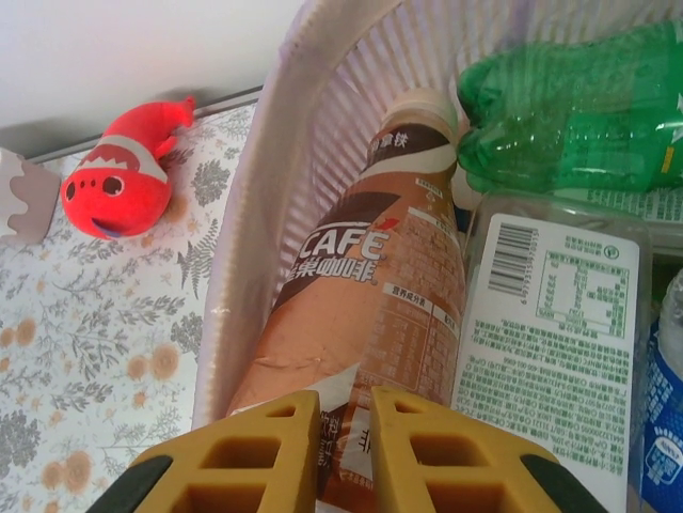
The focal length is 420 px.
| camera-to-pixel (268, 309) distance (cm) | 13.6 |
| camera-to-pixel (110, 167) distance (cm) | 48.3 |
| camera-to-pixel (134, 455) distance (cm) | 48.0 |
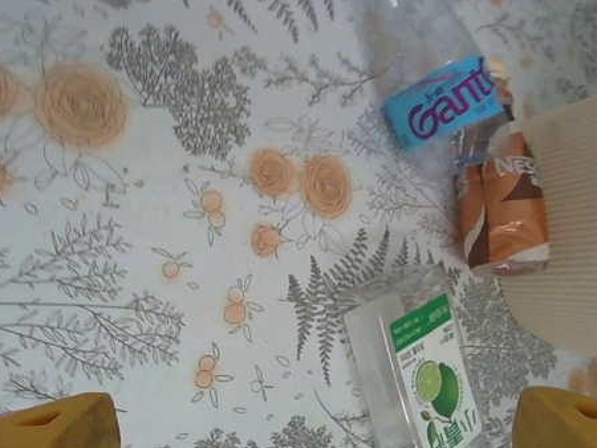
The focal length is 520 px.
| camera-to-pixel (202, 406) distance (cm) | 26.5 |
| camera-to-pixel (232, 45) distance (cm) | 29.7 |
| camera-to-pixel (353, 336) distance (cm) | 31.5 |
